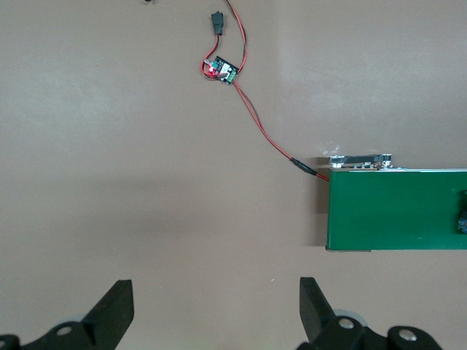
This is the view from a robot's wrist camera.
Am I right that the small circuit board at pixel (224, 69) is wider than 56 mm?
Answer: no
